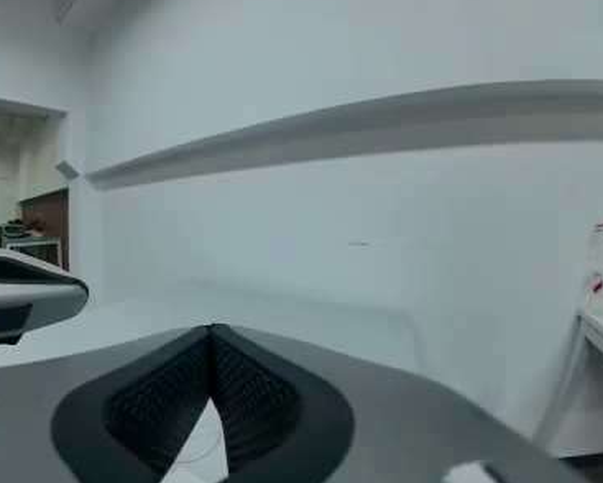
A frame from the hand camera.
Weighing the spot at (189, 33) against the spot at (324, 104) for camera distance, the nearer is the spot at (324, 104).
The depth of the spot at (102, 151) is 1.496m.
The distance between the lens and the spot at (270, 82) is 0.916m.
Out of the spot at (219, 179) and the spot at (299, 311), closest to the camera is the spot at (299, 311).
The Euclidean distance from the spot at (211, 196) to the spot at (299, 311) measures 0.789m.
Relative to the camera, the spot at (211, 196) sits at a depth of 1.297m.
